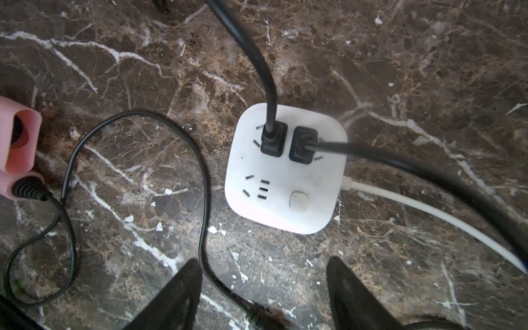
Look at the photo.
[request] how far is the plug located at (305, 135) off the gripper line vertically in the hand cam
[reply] Up by 1.6 inches.
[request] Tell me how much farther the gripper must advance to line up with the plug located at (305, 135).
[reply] ~3.1 inches.
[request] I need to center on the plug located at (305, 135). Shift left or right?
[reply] Right.
